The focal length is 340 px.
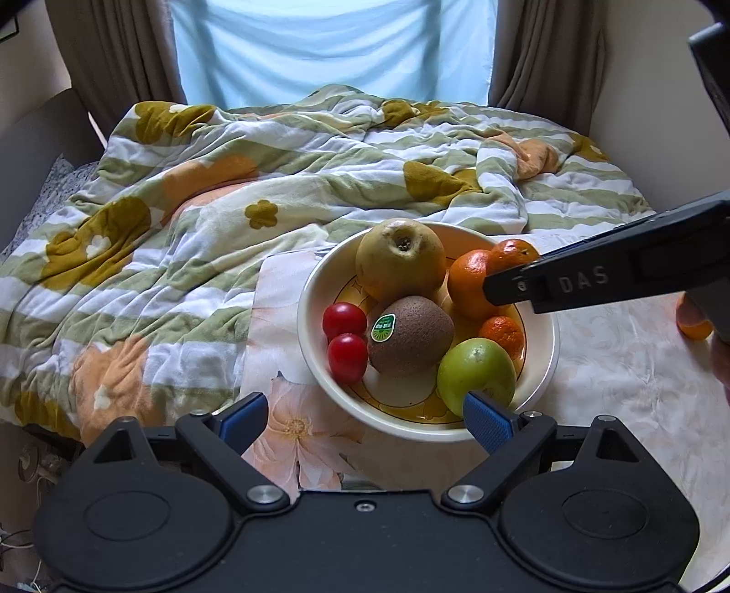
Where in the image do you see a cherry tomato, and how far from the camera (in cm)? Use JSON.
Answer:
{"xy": [347, 358], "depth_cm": 22.1}

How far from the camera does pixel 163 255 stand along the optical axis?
61.8 centimetres

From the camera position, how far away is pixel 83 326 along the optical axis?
0.495 meters

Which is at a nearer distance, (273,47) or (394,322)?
(394,322)

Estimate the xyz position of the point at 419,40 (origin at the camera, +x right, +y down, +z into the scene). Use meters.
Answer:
(0.216, -1.113, 1.007)

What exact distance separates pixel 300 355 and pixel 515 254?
0.552 feet

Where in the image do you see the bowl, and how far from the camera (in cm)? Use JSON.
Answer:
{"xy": [315, 292], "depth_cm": 25.7}

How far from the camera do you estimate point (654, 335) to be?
0.256m

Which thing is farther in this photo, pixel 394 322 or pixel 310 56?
pixel 310 56

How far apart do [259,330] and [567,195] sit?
81.6cm

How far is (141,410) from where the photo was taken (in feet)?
1.438

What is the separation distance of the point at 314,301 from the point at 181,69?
1.378 m

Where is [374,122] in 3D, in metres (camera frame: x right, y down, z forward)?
(0.028, -0.584, 0.894)

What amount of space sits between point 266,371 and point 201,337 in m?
0.282

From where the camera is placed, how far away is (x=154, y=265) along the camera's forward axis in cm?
61.6

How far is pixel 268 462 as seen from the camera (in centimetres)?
20.8

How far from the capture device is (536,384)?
0.205m

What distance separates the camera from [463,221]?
541mm

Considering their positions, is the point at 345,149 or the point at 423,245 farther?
the point at 345,149
